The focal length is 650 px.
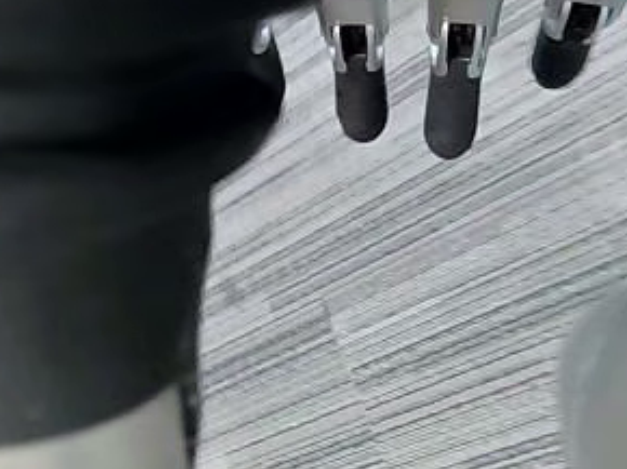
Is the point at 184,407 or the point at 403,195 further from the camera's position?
the point at 403,195

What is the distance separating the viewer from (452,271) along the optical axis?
1.990 feet

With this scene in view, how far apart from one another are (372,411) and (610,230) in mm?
307

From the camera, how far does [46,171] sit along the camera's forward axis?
44mm

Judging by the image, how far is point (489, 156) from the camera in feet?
1.86

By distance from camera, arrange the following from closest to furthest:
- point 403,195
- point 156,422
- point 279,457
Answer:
1. point 156,422
2. point 403,195
3. point 279,457

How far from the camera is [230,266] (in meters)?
0.78

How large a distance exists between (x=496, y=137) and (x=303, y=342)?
309mm

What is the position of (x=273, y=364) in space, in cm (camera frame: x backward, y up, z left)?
(-75.1, -14.0, 4.3)

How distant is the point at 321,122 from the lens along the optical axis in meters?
0.68

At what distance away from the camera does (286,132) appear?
27.97 inches

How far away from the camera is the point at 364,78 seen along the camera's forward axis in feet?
0.51

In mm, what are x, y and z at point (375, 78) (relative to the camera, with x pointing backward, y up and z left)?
(-162, 40, -15)

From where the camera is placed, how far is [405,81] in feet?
2.02

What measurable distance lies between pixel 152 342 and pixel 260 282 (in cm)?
69.8

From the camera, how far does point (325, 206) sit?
0.69 metres

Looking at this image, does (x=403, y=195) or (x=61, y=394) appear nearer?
(x=61, y=394)

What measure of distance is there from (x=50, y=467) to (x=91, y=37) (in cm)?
3.3

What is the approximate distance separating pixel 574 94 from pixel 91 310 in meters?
0.53

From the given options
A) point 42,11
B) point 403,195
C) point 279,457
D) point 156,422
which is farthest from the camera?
point 279,457

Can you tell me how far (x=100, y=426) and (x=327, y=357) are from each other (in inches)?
26.02

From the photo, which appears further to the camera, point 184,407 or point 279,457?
point 279,457

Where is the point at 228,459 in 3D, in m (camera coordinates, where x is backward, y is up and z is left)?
(-0.806, -0.256, 0.096)
